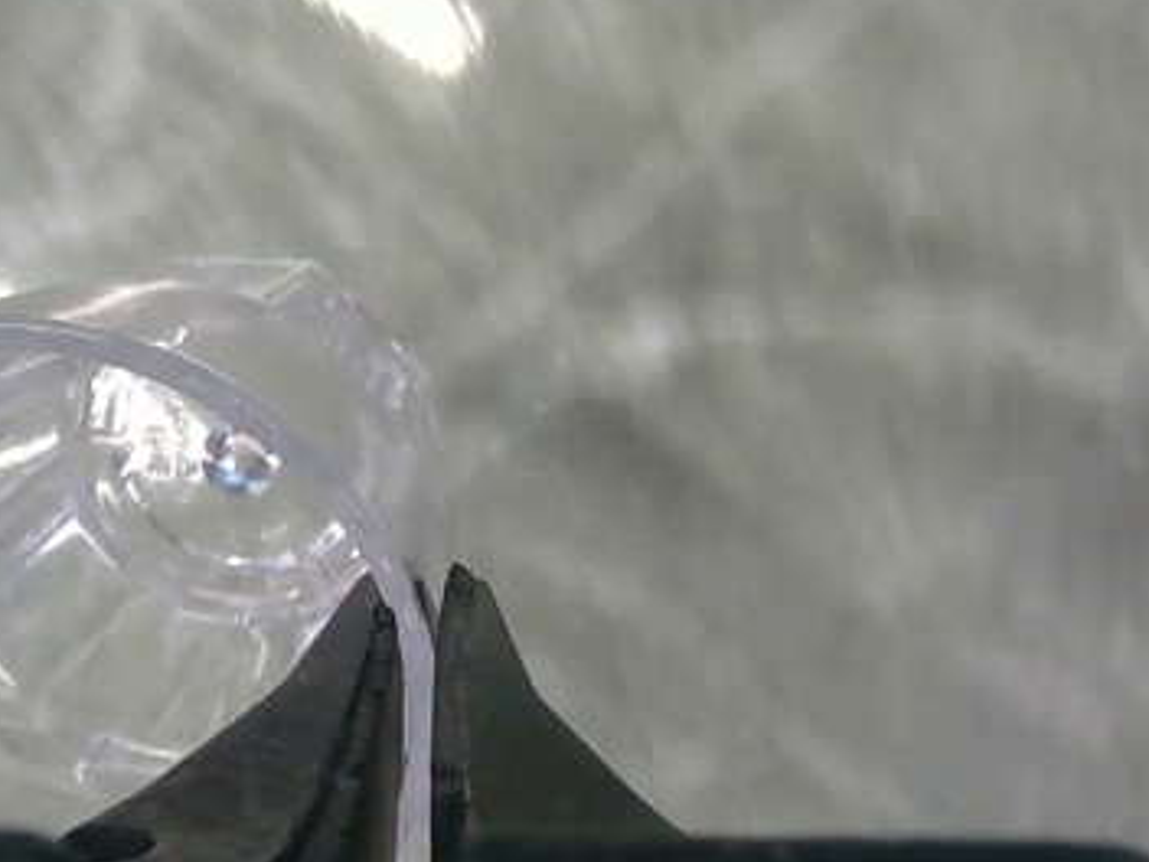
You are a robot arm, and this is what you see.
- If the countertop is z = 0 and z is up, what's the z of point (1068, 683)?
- It's 0.0 cm up.
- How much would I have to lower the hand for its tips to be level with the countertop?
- The drop is 16.0 cm.
